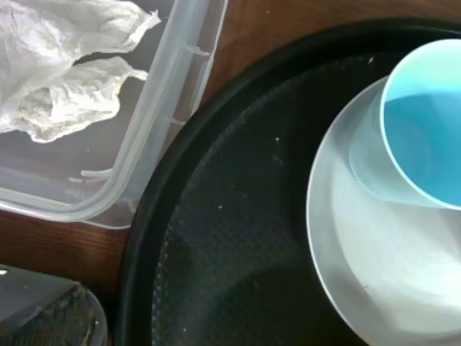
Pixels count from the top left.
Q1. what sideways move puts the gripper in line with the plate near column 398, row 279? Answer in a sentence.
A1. Compared with the fingertips, the plate near column 398, row 279 sits off to the side by 7.1 centimetres right.

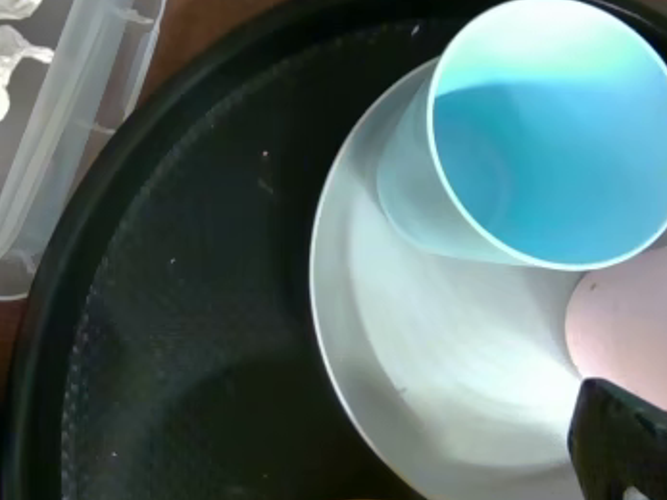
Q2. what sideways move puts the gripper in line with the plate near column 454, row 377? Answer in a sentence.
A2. Compared with the fingertips, the plate near column 454, row 377 sits off to the side by 7.1 centimetres right.

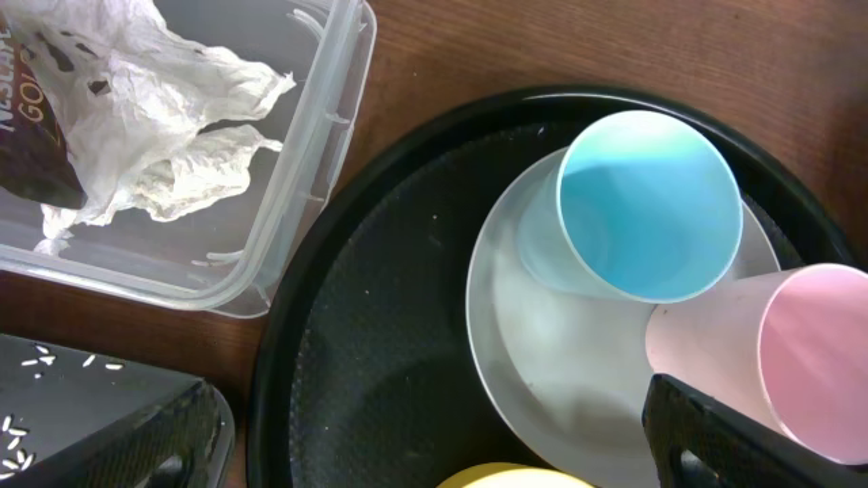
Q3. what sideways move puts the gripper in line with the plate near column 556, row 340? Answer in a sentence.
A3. Compared with the fingertips, the plate near column 556, row 340 sits off to the side by 6.8 centimetres right.

